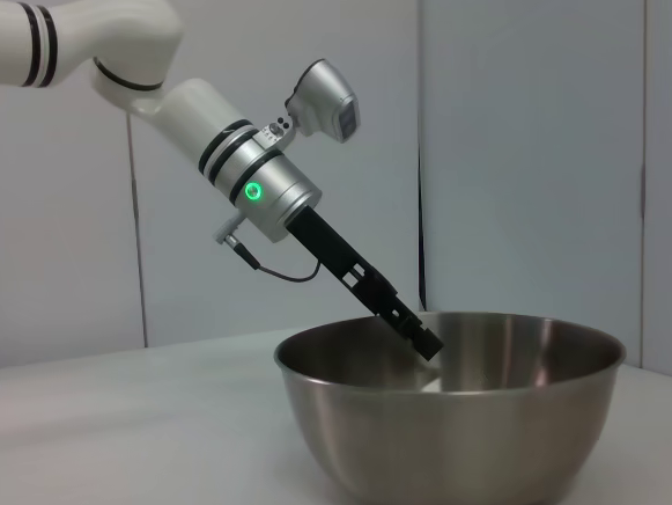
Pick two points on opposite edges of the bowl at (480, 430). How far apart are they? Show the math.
Physical size ≈ 18.3 cm
Edge pixels: (295, 415), (606, 415)
Apparent size = 606 - 295 = 311 px
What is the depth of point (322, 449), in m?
0.423
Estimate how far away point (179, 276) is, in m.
0.896
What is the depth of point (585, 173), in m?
0.762
